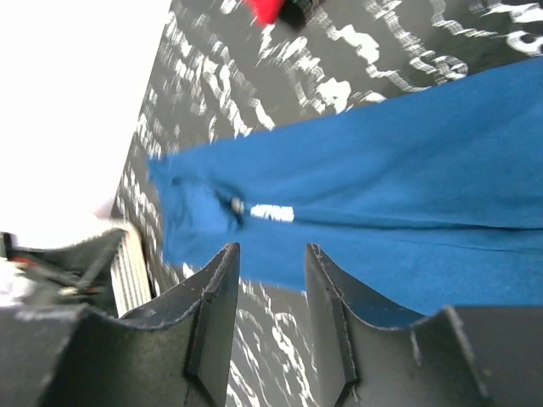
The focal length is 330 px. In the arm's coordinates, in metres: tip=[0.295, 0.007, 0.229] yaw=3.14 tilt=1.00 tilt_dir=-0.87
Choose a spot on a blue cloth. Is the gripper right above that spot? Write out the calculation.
Blue cloth: pixel (417, 186)
Where the gripper would land: (438, 198)
Offset right in the picture ≈ -0.018 m
Offset up in the picture ≈ 0.009 m
Picture right, in the arm's axes = (cos(yaw), sin(yaw)) = (cos(3.14), sin(3.14)) = (-1.000, 0.002)
Picture up, in the arm's axes = (-sin(yaw), cos(yaw)) = (-0.002, -1.000)
Move = offset right × picture right + offset up × picture up = -0.018 × (-1.000, 0.002) + 0.009 × (-0.002, -1.000) = (0.018, -0.009) m
Goal = tip + move = (0.295, 0.007) + (0.018, -0.009) = (0.313, -0.002) m
Distance to move = √(0.018² + (-0.009)²) = 0.02012 m
Lined up (within 0.02 m)? 0.02012 ≥ 0.02, so no
